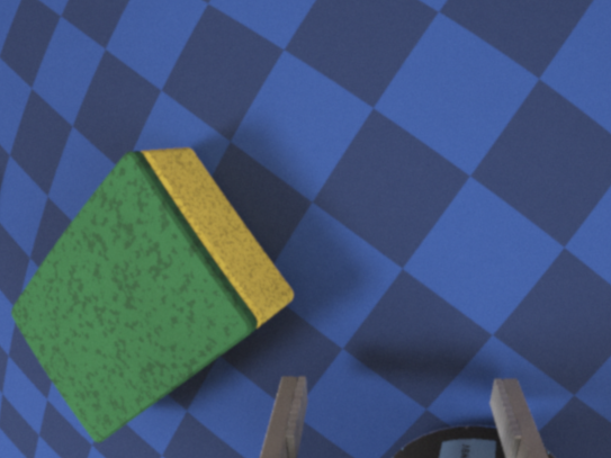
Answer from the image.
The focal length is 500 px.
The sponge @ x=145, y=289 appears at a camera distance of 0.153 m.
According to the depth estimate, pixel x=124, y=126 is 0.189 m from the camera.
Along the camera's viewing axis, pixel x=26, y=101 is 0.210 m out.
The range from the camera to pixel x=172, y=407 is 0.207 m.
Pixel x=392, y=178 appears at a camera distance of 0.153 m.
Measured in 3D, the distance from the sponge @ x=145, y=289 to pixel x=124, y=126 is 0.073 m.
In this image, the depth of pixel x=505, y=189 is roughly 0.141 m.
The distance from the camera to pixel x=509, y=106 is 0.136 m.
